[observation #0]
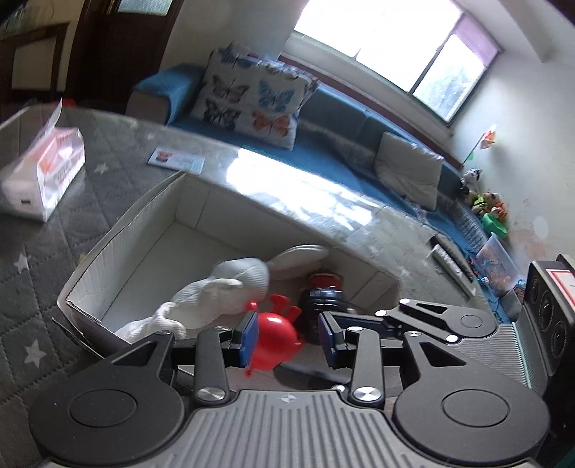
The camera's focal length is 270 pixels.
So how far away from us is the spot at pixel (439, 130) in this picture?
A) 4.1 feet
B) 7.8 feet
B)

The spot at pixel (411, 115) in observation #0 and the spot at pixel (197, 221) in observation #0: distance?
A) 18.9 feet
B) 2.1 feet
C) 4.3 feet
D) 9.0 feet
D)

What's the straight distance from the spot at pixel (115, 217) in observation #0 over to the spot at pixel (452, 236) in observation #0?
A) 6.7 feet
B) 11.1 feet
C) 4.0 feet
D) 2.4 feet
A)

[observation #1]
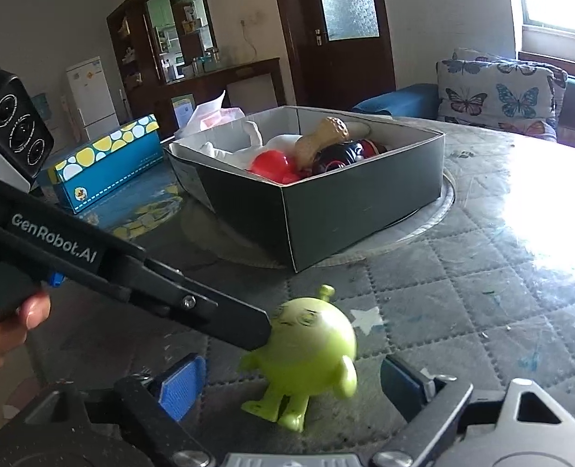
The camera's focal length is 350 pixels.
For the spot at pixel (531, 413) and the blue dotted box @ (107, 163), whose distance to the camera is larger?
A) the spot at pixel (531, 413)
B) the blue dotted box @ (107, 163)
B)

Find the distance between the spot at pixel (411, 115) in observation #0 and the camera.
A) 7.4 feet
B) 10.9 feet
A)

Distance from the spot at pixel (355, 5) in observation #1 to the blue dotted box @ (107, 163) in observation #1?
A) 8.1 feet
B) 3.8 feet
A)

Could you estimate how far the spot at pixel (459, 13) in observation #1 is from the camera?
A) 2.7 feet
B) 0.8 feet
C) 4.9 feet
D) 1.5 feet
C)

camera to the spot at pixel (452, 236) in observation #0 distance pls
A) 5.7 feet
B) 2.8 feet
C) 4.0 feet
A)

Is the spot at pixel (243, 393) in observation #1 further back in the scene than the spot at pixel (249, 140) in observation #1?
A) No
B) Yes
A)

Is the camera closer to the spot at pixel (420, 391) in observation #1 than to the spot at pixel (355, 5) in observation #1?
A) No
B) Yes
B)

